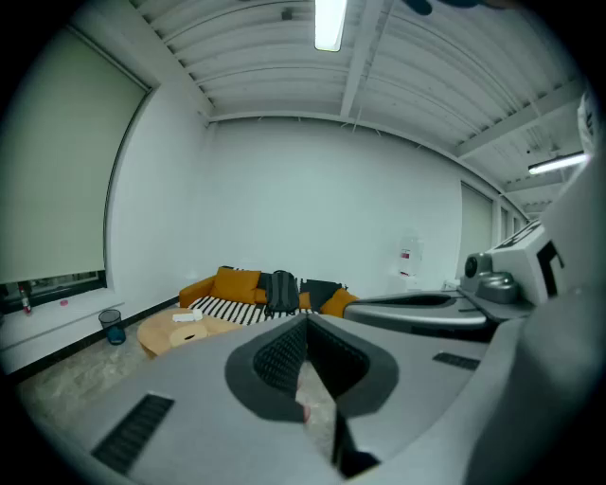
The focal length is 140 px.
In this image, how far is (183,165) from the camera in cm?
144.8

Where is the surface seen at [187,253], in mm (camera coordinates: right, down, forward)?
(-1634, 155, 1717)

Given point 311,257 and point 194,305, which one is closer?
point 194,305

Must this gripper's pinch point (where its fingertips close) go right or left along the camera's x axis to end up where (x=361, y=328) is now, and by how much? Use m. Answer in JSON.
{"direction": "right", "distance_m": 0.029}

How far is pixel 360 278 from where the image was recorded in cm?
163.2

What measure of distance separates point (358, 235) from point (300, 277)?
84.7cm

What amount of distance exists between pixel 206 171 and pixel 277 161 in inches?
41.94

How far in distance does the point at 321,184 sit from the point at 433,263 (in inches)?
74.28

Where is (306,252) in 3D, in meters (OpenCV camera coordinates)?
(0.043, 0.116, 1.660)

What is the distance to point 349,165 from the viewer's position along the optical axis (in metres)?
1.634

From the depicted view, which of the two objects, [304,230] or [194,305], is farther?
[304,230]

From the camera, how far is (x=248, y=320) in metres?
1.094

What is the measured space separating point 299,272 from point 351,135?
194.0cm

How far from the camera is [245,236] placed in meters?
1.687

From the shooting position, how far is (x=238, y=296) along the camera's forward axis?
1365mm

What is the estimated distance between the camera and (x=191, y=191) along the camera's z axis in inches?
67.43

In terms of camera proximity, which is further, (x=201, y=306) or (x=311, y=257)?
(x=311, y=257)

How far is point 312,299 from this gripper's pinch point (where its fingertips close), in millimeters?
1545

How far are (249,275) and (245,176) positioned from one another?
4.081 ft

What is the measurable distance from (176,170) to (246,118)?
1.271 m

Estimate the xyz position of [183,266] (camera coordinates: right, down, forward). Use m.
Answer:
(-1.736, 0.351, 1.711)

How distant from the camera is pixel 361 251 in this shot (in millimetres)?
1631

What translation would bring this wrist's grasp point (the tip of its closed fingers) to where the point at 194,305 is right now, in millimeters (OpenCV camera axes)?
(-1037, 548, 997)

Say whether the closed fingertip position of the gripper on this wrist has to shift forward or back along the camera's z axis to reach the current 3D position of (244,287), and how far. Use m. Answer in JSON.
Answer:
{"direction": "forward", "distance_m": 1.313}

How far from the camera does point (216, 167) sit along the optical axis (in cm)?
170.9
